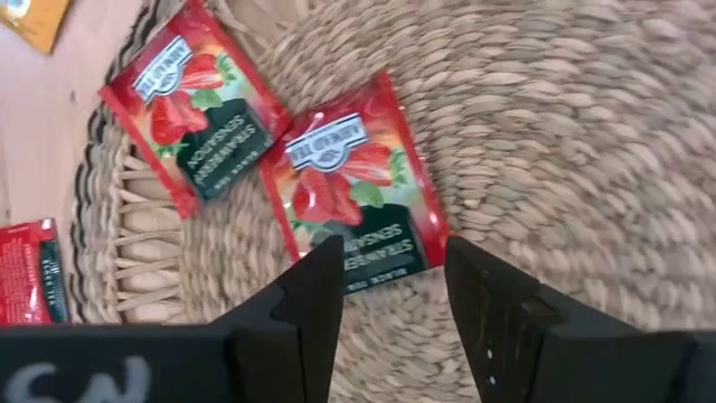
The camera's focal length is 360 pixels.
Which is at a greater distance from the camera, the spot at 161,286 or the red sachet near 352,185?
the spot at 161,286

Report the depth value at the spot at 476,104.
143mm

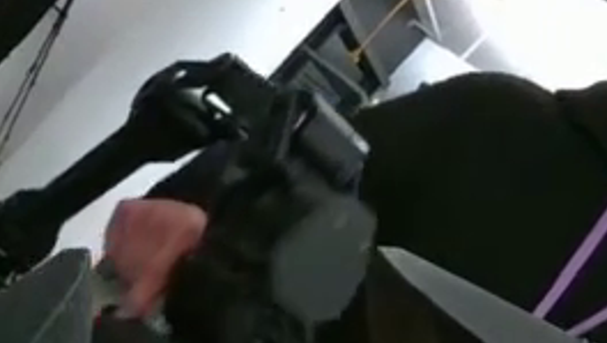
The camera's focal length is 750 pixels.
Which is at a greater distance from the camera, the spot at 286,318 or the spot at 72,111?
the spot at 72,111

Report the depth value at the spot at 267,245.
352mm

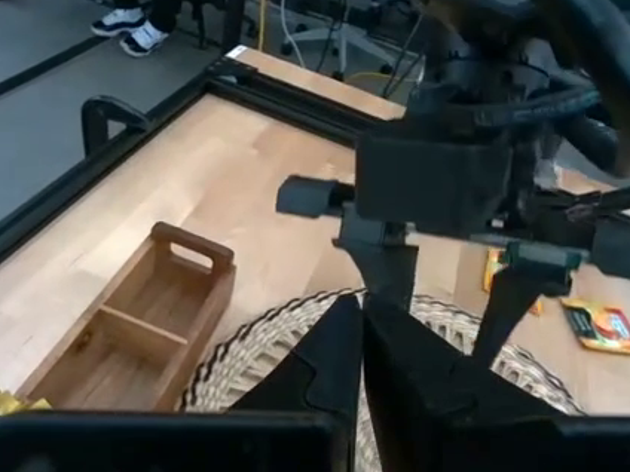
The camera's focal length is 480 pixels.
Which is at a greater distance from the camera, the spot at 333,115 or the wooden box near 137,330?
the spot at 333,115

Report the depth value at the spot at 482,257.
549mm

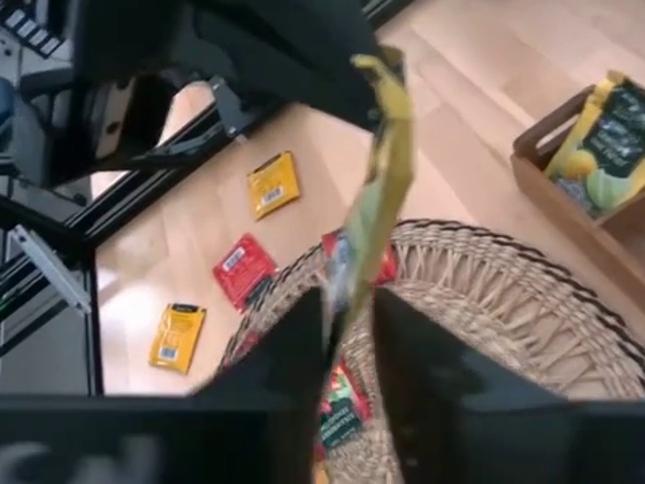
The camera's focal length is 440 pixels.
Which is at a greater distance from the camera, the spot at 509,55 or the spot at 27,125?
the spot at 509,55

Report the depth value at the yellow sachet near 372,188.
88mm

